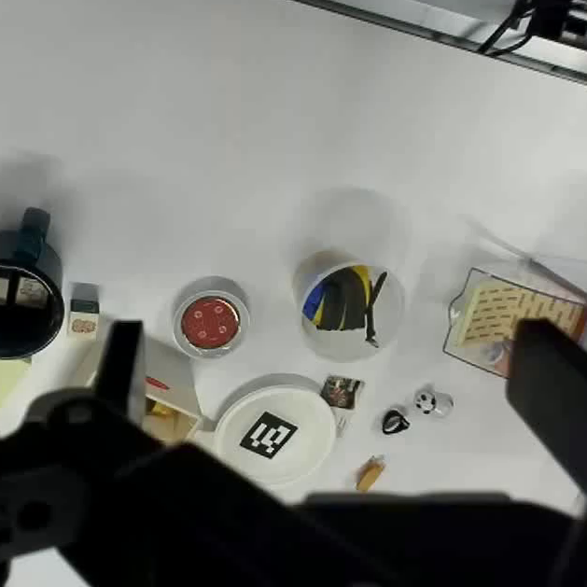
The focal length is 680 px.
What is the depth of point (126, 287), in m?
0.736
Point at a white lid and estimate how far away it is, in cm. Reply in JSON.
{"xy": [276, 426], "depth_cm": 83.1}
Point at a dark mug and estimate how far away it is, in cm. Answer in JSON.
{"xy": [3, 296], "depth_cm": 67.5}
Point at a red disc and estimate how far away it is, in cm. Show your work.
Position in the image: (210, 327)
Opposite edges: (181, 322), (238, 322)
Apparent span = 238 - 181 = 57 px
Actual span ≈ 6.3 cm
Depth = focal length × actual span / apparent span = 680 × 6.3 / 57 = 75.2 cm
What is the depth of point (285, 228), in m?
0.737
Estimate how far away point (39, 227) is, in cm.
67.5
